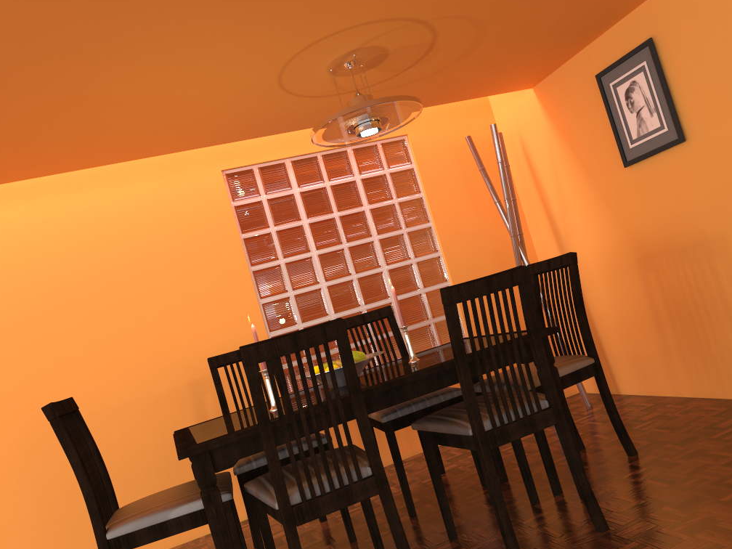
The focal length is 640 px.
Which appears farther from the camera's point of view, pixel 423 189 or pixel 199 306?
pixel 423 189

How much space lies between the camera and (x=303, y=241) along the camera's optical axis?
343 centimetres

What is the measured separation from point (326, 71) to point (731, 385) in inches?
84.3

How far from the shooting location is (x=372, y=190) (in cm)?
359

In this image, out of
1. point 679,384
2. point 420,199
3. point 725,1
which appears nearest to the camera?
point 725,1

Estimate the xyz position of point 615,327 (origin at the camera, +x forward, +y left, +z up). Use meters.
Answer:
(3.35, -1.30, -0.28)

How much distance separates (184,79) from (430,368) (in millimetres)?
1252

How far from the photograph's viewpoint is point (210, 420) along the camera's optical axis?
92.8 inches

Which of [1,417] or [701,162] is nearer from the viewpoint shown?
[701,162]

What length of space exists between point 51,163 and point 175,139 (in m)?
0.49

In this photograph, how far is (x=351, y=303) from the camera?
3.46m

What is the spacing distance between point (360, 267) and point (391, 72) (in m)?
1.17

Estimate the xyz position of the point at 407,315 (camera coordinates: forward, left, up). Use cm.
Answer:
(355, -23, -23)

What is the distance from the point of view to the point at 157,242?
10.5 feet

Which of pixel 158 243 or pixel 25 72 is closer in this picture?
pixel 25 72

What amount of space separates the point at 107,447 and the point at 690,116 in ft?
9.59

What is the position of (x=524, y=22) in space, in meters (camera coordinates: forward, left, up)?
(2.52, -0.62, 0.99)

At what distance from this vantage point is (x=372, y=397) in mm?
1955

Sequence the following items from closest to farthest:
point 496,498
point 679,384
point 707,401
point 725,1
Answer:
point 496,498 < point 725,1 < point 707,401 < point 679,384

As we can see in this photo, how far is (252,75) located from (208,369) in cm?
152

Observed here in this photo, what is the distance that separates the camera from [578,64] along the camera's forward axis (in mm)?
3125

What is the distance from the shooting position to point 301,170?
11.4 feet

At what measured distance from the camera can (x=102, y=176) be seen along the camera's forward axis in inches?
124
